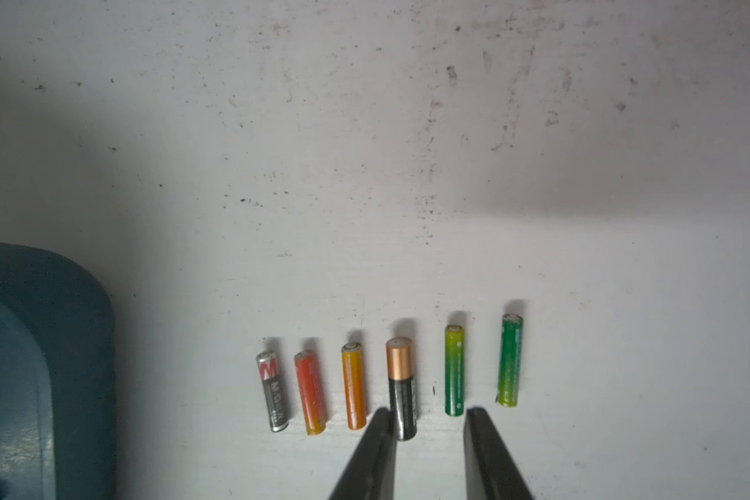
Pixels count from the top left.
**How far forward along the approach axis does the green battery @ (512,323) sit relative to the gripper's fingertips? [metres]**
Around 0.063 metres forward.

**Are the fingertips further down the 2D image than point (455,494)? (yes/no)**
No.

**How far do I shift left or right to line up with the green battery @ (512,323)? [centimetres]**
4.4 centimetres to the right or so.

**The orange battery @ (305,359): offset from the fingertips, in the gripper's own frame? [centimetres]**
It's 6.4 centimetres to the left, 4.3 centimetres down and 6.7 centimetres forward.

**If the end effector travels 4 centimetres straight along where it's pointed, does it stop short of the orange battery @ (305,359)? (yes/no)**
yes

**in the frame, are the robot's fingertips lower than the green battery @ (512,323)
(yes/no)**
Yes.

